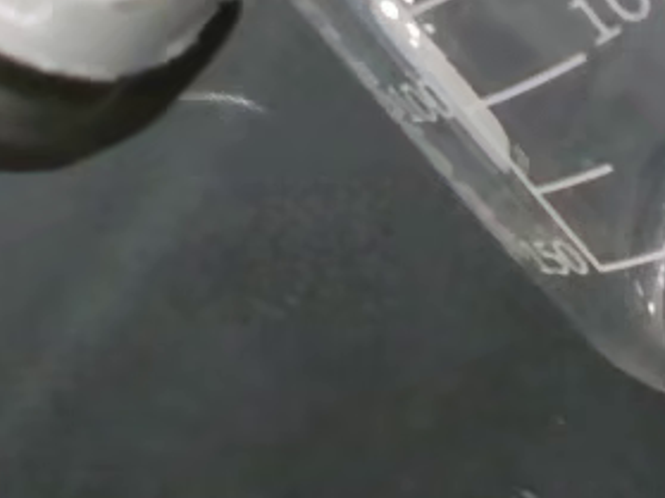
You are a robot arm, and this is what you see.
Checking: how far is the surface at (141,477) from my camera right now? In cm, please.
Roughly 18.8 centimetres

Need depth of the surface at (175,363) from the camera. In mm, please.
Roughly 202 millimetres

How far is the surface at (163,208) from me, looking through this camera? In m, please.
Roughly 0.233 metres

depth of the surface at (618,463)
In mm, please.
Roughly 153 millimetres

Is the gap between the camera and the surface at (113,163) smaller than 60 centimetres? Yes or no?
Yes

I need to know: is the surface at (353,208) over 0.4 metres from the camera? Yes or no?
No

